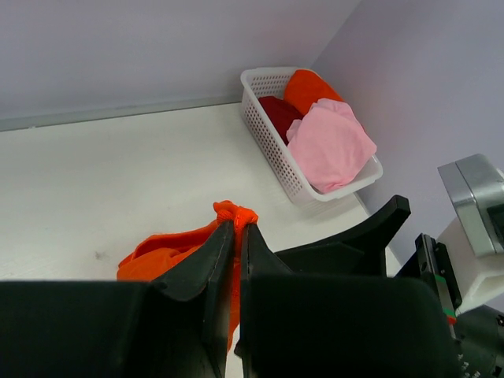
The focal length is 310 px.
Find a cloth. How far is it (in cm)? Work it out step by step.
Position in the image: (329, 145)
Edge pixels: (308, 113), (352, 179)
Span in the image = √((352 - 308)² + (179 - 113)²) = 79 px
True span ≈ 18.3 cm
Depth = focal length · true span / span in the image = 310 · 18.3 / 79 = 71.8 cm
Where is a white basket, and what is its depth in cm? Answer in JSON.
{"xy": [261, 82], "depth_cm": 73.9}
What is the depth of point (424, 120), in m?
0.686
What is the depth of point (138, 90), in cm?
63.2
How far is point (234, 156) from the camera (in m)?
0.696
